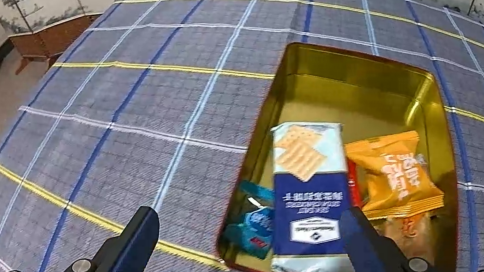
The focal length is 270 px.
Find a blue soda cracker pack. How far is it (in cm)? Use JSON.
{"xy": [310, 190], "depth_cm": 17.5}
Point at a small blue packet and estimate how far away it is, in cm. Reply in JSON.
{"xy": [253, 228], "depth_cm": 19.1}
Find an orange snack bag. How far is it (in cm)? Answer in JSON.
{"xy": [396, 175], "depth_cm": 16.2}
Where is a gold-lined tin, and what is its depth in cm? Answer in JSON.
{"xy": [357, 78], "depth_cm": 29.5}
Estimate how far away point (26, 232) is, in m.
0.22
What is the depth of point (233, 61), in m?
0.35
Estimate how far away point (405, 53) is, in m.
0.34
